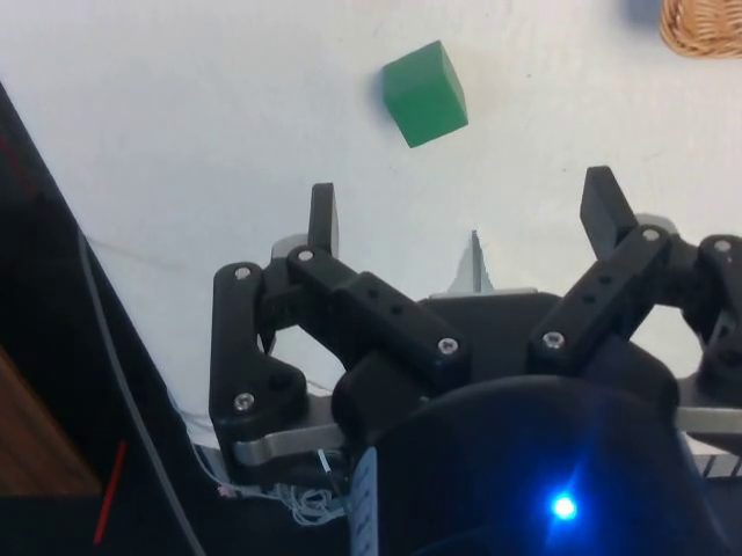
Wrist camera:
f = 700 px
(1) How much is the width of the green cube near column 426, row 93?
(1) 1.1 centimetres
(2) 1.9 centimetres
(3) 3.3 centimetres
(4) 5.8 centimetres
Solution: (4) 5.8 centimetres
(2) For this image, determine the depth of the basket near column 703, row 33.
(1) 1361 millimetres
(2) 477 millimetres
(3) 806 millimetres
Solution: (2) 477 millimetres
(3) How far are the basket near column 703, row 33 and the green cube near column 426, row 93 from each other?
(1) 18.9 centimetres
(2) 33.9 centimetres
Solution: (1) 18.9 centimetres
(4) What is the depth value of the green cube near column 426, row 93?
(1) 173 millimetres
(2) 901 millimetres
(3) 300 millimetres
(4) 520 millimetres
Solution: (4) 520 millimetres
